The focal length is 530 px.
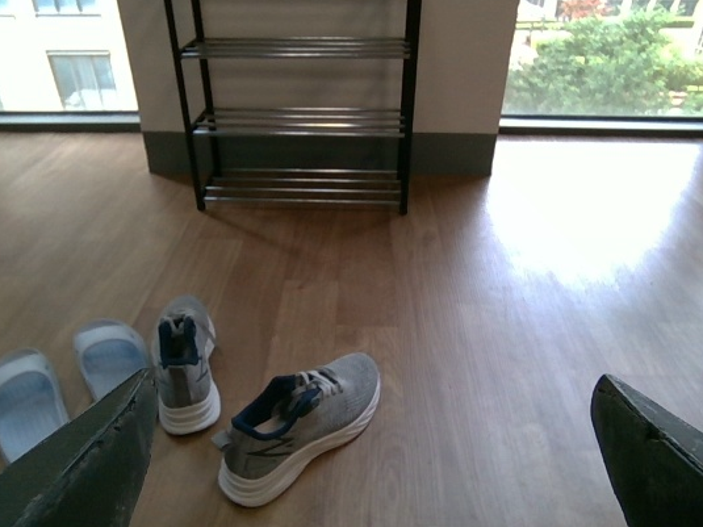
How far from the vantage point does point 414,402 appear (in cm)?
75.5

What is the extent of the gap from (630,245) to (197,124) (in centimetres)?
105.9

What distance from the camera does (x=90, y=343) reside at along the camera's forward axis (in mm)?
789

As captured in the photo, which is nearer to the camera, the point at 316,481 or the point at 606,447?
the point at 606,447

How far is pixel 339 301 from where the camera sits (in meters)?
0.948

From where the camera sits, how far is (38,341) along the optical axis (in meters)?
0.847

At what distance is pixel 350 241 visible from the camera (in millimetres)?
1133

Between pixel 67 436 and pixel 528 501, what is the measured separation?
66.4 centimetres

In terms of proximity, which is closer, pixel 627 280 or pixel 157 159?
pixel 627 280

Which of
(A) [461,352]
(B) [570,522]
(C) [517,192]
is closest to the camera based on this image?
(B) [570,522]

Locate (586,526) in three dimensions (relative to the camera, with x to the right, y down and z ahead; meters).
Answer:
(0.271, 0.304, 0.605)

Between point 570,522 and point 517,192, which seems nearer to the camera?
point 570,522

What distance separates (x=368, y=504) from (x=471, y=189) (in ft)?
3.056

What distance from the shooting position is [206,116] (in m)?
1.349

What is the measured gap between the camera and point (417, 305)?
37.01 inches

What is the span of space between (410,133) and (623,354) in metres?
0.697

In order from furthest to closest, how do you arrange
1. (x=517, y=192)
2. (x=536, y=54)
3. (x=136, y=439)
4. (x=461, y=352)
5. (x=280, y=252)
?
1. (x=536, y=54)
2. (x=517, y=192)
3. (x=280, y=252)
4. (x=461, y=352)
5. (x=136, y=439)

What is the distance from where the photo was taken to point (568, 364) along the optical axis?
0.823 meters

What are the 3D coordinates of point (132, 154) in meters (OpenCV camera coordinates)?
(-0.669, -0.333, 1.571)

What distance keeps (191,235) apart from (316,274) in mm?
320

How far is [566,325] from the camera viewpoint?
902 mm

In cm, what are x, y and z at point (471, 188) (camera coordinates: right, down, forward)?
(30.8, -19.4, 136.9)

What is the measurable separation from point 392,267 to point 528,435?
43.2 cm
